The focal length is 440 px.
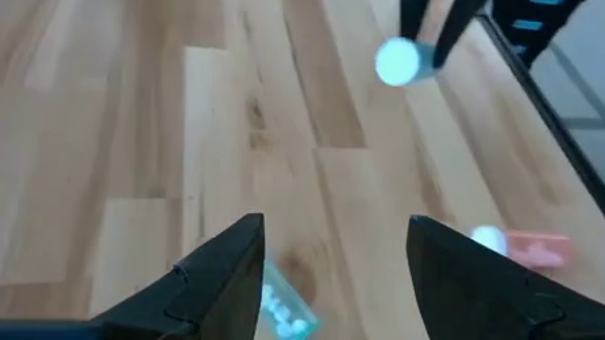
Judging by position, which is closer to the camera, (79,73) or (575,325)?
(575,325)

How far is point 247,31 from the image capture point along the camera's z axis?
376 millimetres

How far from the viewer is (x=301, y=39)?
386mm

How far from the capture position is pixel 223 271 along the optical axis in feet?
0.241

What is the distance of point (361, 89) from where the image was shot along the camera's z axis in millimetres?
363

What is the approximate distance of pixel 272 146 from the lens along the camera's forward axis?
0.304m

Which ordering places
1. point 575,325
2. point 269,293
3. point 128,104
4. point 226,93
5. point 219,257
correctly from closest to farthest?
point 575,325 → point 219,257 → point 269,293 → point 128,104 → point 226,93

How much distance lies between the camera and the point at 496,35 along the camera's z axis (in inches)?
18.42

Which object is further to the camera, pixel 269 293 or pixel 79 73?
pixel 79 73

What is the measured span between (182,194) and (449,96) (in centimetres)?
24.8

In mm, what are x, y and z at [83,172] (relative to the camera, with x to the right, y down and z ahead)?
(-131, 1, 260)

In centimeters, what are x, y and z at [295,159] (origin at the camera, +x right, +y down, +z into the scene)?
(-0.5, -0.7, 30.2)

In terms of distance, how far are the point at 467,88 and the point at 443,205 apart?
5.72 inches

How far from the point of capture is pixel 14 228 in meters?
0.230

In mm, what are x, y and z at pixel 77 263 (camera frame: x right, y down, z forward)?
(-117, 49, 227)

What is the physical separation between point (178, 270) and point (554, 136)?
15.58 inches

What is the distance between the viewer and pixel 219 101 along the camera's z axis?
31.9 cm

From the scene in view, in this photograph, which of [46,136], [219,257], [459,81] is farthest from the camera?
[459,81]

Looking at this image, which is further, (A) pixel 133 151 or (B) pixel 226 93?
(B) pixel 226 93

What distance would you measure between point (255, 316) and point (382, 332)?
0.167 m

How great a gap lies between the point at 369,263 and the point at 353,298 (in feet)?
0.084

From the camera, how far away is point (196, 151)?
0.288 metres

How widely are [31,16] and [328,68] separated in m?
0.234
